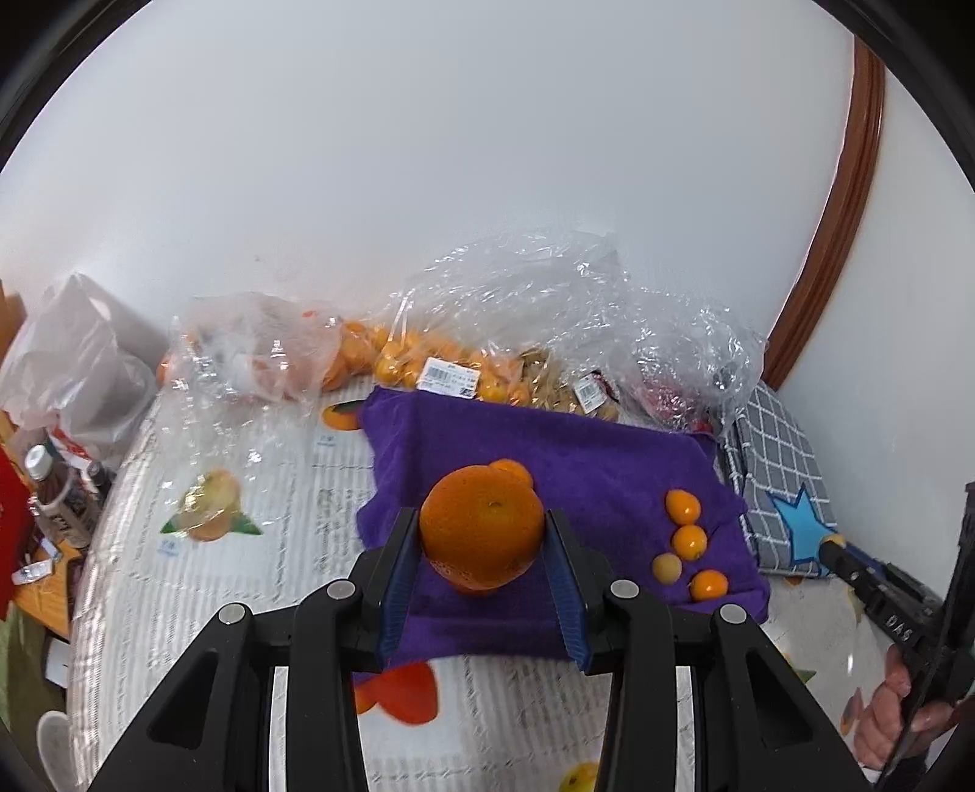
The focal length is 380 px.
<question>Reading the image from right to left, which do you come to first, the fruit at x=688, y=540 or the larger orange at x=482, y=521?
Options: the fruit | the larger orange</question>
<answer>the fruit</answer>
<question>If the camera focused exactly on the larger orange at x=482, y=521, would the fruit at x=688, y=540 be blurred because it lies in front of the focus or behind the focus?
Options: behind the focus | in front of the focus</question>
<answer>behind the focus</answer>
<question>A person faces the camera. To push the fruit at x=688, y=540 toward the larger orange at x=482, y=521, which way should they slide it, their right or left?
Options: left | right</question>
<answer>right</answer>
